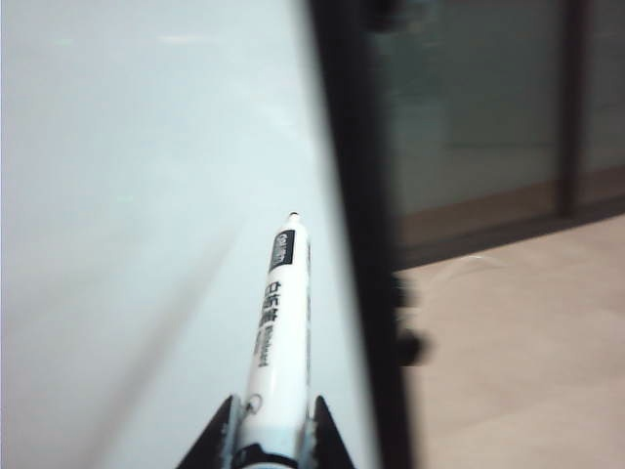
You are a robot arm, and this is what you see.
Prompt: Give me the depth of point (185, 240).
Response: 271 millimeters

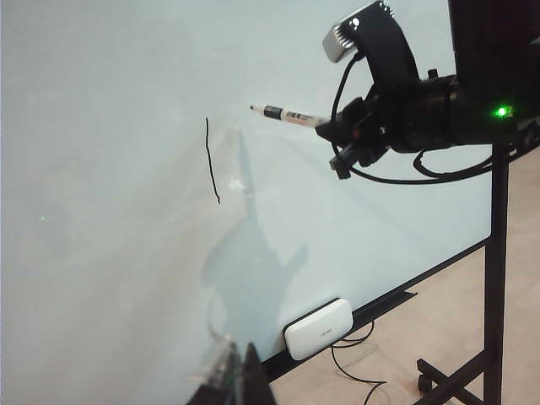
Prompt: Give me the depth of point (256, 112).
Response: 533 millimeters

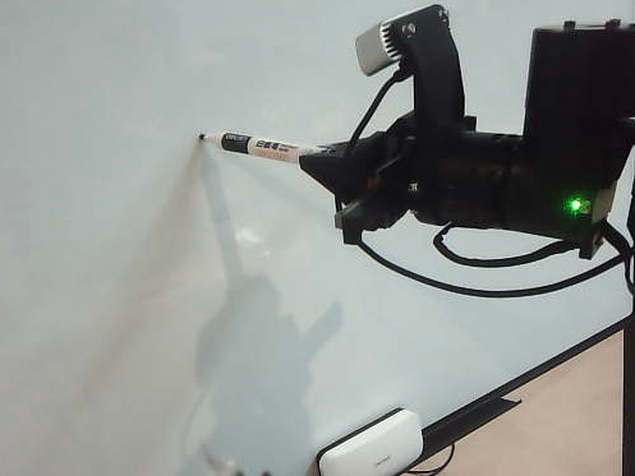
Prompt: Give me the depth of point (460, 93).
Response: 364 millimeters

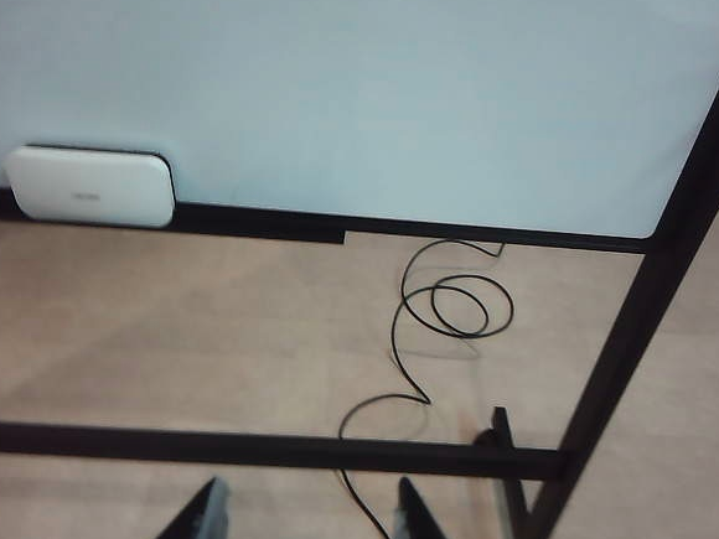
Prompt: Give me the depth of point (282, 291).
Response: 1477 millimeters

